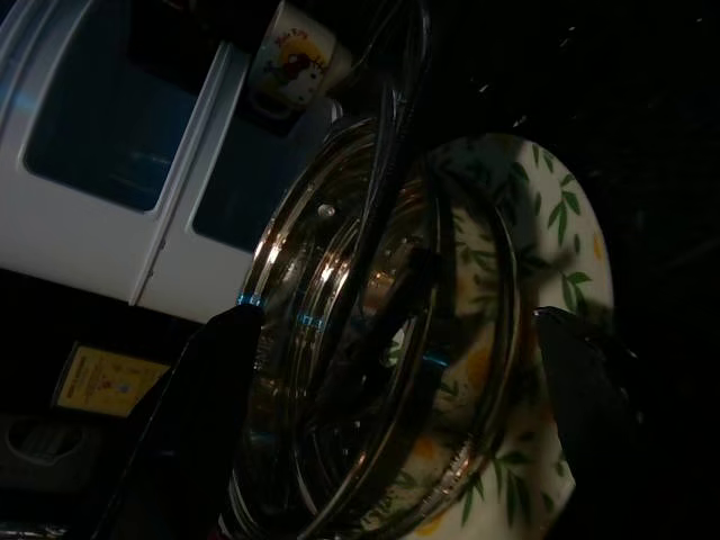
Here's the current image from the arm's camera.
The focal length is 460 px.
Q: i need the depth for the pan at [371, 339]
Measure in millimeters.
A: 134 mm
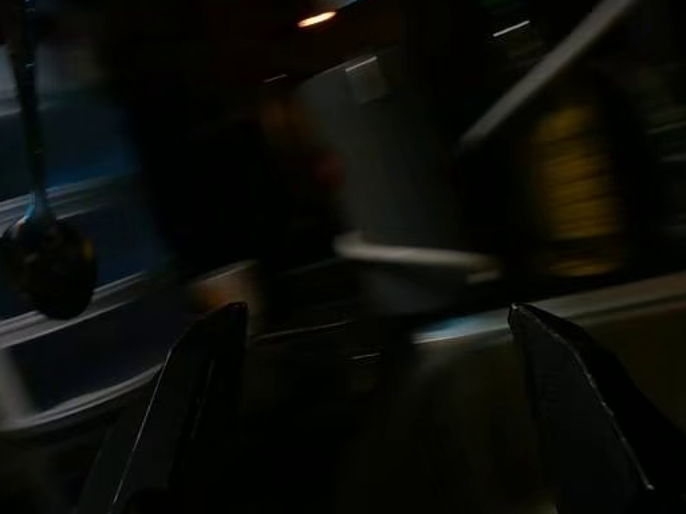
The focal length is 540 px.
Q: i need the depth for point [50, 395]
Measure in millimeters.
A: 550 mm
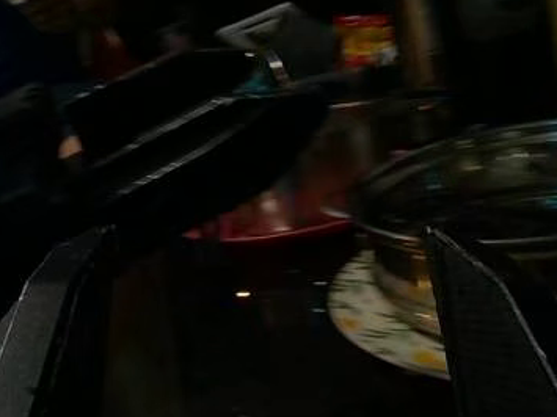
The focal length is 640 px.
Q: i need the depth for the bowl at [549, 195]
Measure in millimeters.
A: 341 mm
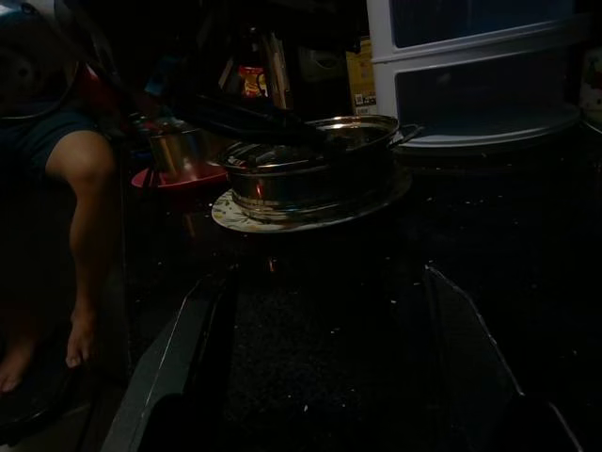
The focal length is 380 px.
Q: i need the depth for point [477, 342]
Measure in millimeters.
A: 78 mm
